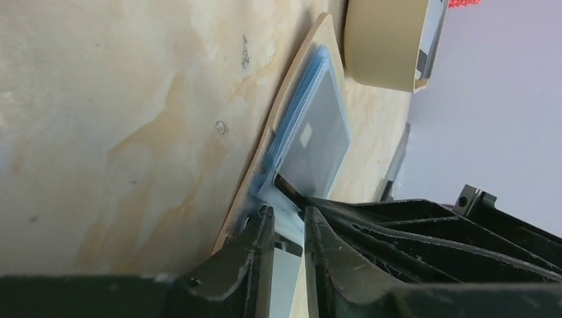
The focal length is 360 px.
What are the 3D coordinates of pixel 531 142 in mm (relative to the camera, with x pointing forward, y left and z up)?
(706, -508, 32)

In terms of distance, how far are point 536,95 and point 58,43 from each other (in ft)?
2.636

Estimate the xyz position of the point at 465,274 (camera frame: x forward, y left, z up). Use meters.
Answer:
(0.139, -0.074, -0.046)

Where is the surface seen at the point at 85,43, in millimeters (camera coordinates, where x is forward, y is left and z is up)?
(66, 36, 21)

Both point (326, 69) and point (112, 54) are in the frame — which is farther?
point (326, 69)

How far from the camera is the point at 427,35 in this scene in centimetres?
24.8

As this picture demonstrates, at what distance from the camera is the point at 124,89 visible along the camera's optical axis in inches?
3.02

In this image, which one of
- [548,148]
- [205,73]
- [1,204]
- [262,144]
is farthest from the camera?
[548,148]

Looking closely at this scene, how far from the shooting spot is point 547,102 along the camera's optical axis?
66.0cm

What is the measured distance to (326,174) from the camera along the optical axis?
0.656ft

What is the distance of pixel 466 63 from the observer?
69.0 cm

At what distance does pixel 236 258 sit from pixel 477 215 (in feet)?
0.518

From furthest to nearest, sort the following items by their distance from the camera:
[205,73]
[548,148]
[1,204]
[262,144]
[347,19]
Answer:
[548,148]
[347,19]
[262,144]
[205,73]
[1,204]

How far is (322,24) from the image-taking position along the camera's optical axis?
0.155 m

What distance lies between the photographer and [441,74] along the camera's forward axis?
720 millimetres

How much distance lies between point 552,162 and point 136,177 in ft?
2.795

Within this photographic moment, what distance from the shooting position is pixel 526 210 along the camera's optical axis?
2.529 ft

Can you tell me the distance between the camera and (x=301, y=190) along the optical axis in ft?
0.555

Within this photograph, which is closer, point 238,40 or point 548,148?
point 238,40

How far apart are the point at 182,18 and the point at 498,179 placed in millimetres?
852

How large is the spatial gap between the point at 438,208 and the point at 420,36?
90 millimetres

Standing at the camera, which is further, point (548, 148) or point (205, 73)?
point (548, 148)

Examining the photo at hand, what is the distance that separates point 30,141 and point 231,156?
0.068 m
